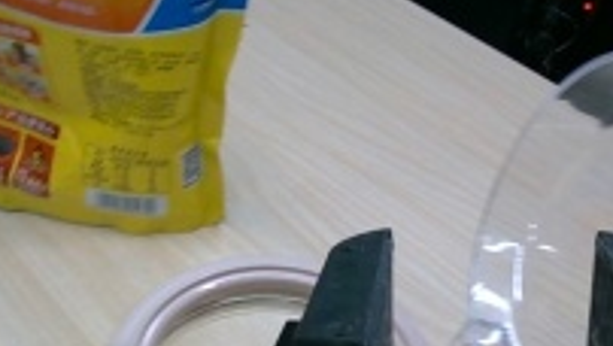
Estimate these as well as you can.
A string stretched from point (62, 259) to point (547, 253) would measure 0.225 m.
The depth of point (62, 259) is 0.312 m.
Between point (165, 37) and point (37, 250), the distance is 0.113 m.
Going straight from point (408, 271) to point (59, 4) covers 0.192 m.
